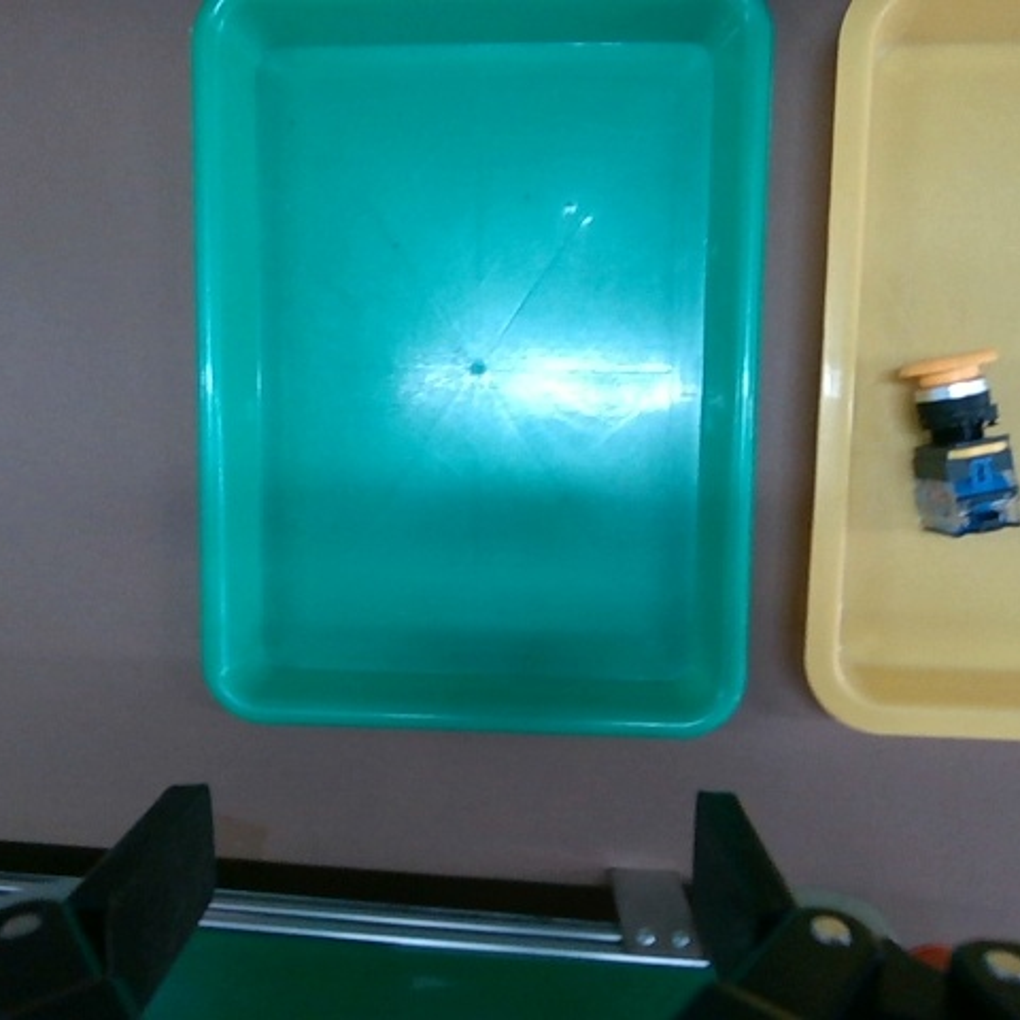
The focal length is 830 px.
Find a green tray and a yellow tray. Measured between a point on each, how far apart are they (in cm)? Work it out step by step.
Green tray: pixel (483, 211), depth ≈ 38.1 cm
Yellow tray: pixel (1012, 168), depth ≈ 36.4 cm
Offset in the image plane ≈ 23.8 cm
Depth offset = 38.1 - 36.4 = 1.7 cm
Distance = √(offset in the image plane² + depth offset²) = √(23.8² + 1.7²) = 23.9 cm
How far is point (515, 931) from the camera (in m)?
0.35
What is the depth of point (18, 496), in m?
0.41
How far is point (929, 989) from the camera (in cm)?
10.0
